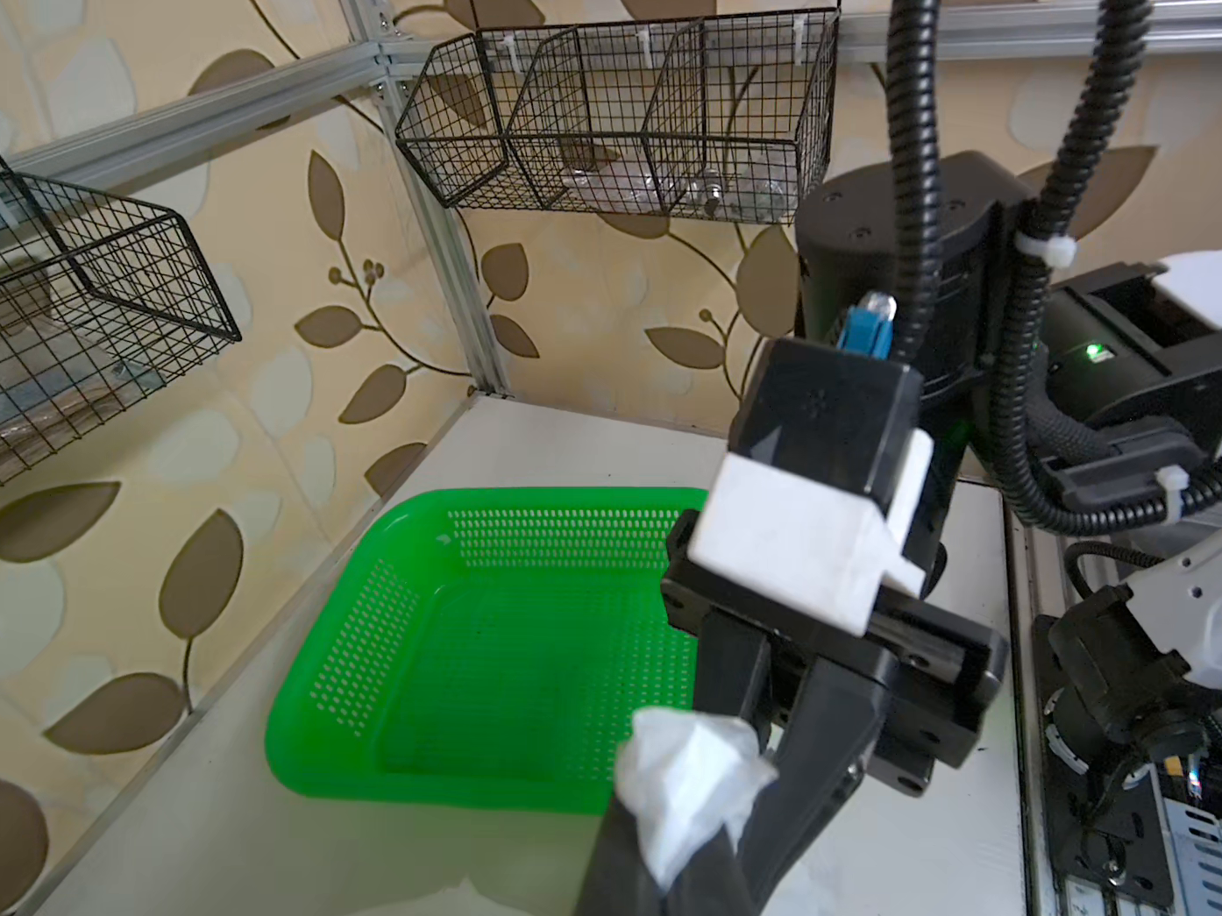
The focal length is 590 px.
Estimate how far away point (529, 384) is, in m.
0.918
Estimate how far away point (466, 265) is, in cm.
80.4
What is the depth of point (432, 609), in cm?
60.2
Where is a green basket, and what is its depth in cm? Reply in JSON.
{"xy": [488, 648], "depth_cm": 56.8}
